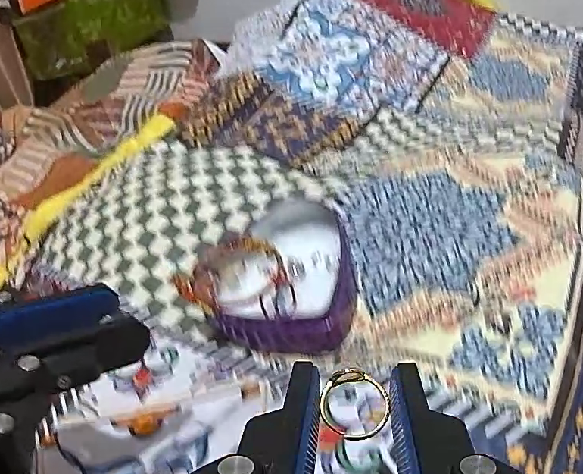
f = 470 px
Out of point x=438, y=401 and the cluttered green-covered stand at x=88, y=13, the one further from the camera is the cluttered green-covered stand at x=88, y=13.
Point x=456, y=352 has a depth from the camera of 21.0cm.
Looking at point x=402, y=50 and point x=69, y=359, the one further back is point x=402, y=50.
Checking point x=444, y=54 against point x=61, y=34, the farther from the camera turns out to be point x=61, y=34.
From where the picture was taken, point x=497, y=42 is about 62.3cm away.
